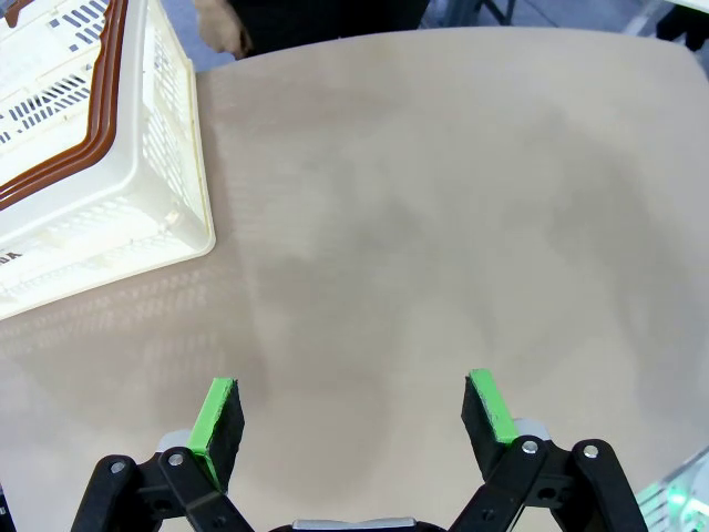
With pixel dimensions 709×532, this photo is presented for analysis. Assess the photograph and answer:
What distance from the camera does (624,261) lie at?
1.227 feet

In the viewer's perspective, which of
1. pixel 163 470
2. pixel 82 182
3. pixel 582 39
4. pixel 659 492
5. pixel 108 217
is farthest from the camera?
pixel 582 39

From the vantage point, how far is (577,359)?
1.156 ft

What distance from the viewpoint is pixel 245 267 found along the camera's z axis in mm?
370

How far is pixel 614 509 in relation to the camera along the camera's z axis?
0.213 ft

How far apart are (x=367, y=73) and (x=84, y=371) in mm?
449

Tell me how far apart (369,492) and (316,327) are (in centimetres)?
16.0

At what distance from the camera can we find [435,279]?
14.53 inches

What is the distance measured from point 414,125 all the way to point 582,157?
7.90 inches

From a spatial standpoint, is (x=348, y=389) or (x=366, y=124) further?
(x=366, y=124)

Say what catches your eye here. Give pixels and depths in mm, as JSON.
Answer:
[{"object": "cream-white Shopping basket", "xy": [101, 166], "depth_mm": 186}]

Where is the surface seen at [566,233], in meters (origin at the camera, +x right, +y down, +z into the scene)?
(0.224, -0.042, 0.379)

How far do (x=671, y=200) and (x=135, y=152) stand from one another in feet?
1.87

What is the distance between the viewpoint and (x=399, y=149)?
1.304 feet

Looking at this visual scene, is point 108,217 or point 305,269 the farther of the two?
point 305,269

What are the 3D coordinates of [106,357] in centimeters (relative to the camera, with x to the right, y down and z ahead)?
(-25.0, 8.6, 35.0)

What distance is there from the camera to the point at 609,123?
0.41m

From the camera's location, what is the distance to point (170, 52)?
1.124 ft
